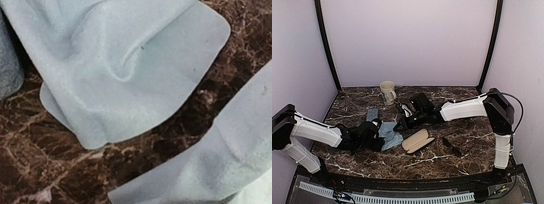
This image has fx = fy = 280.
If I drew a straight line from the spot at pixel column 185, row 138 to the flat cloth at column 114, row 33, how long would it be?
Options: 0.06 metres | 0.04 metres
0.06 metres
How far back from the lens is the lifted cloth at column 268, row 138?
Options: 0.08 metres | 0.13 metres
0.08 metres
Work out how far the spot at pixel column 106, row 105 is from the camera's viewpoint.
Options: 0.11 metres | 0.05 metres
0.11 metres
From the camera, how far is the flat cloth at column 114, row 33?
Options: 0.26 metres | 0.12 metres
0.12 metres
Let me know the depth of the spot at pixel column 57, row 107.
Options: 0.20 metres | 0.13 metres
0.13 metres
